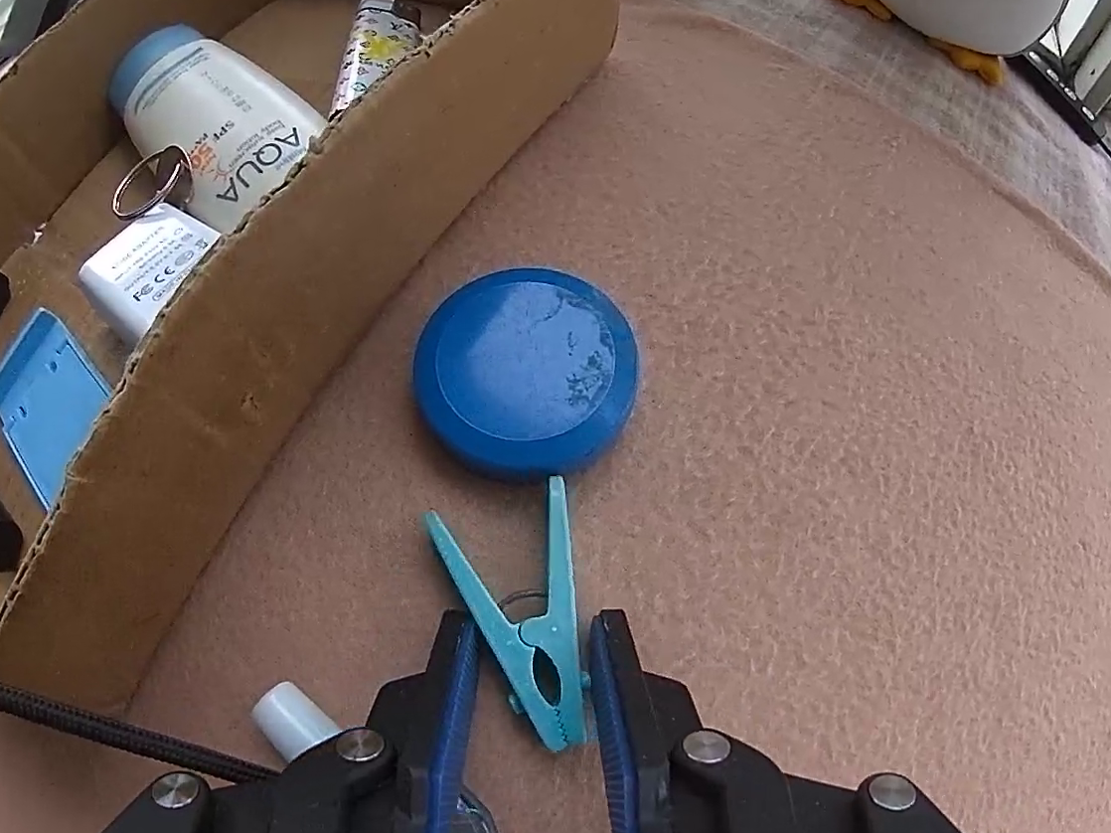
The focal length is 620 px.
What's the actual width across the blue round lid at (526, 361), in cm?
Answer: Close to 4.8 cm.
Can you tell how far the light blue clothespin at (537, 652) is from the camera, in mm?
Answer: About 121 mm.
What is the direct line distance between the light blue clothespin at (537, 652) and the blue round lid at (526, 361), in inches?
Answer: About 2.4 in.
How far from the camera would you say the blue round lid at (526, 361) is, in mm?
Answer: 130 mm or so.
